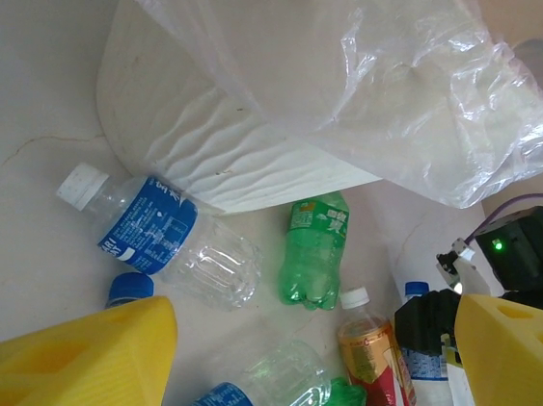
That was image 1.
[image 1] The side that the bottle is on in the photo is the left.
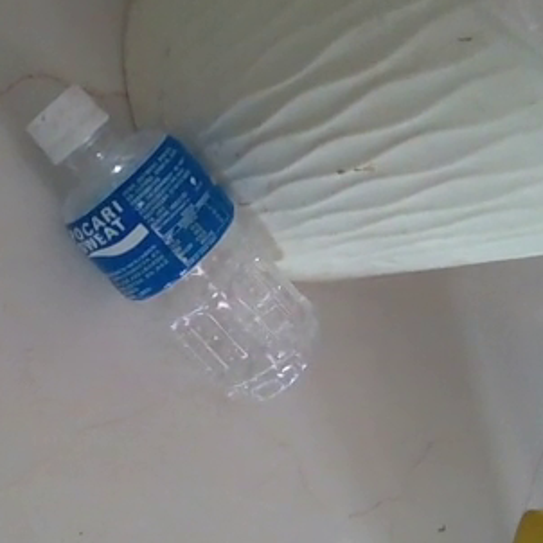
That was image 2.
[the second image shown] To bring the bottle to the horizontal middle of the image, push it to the right.
